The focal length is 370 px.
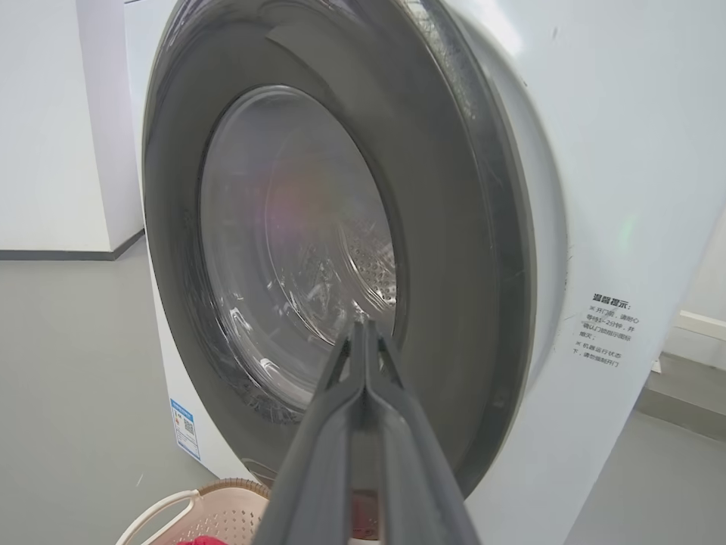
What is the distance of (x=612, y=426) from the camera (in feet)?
0.846

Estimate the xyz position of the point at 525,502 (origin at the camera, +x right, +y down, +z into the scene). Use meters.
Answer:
(0.143, 0.202, 0.309)

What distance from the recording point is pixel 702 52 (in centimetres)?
19.7

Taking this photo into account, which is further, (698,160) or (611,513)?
(611,513)

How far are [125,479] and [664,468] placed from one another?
1074 millimetres

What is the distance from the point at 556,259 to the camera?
0.897ft

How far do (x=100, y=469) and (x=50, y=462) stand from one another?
105 millimetres

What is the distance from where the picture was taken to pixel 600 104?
0.229 m

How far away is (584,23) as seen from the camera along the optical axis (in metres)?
0.223

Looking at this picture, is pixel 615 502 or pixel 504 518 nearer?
pixel 504 518

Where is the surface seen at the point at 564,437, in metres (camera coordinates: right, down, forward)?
(0.158, 0.129, 0.281)

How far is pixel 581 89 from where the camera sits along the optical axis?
0.233 m

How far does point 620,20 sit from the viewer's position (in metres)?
0.214

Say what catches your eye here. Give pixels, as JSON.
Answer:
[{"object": "door", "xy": [459, 266]}]

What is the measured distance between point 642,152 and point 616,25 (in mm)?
72

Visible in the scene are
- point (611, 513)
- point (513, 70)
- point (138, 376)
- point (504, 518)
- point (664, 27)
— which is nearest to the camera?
point (664, 27)

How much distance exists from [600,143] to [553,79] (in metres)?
0.050

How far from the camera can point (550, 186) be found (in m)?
0.265
